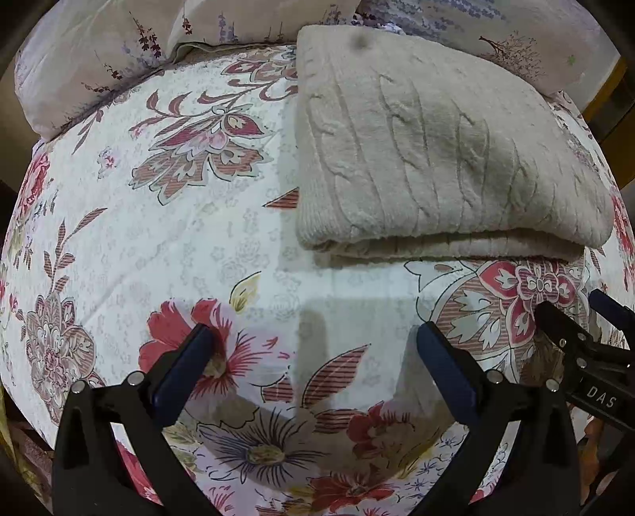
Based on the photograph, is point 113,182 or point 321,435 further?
point 113,182

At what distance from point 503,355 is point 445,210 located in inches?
3.10

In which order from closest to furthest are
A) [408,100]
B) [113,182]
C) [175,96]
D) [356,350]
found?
[408,100], [356,350], [113,182], [175,96]

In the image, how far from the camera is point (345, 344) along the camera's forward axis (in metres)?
0.090

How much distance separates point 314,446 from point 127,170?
0.600 feet

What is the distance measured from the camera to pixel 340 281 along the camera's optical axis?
0.318 feet

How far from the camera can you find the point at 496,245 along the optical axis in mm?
89

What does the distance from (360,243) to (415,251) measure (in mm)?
24

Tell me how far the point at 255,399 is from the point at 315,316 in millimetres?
42

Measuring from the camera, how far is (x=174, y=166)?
114 millimetres

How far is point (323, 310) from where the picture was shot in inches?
3.68

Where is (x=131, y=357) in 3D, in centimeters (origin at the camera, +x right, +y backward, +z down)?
(-8.8, -8.6, 4.5)

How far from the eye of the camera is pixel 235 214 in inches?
4.14

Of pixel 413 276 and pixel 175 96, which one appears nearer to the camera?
pixel 413 276

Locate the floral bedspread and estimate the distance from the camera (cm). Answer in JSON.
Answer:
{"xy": [178, 237], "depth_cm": 10.2}

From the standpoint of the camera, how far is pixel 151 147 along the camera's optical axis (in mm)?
120

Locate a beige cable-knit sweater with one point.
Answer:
(436, 158)

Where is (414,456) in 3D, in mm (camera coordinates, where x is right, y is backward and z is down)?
(43, -75, 84)

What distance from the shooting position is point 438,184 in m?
0.073
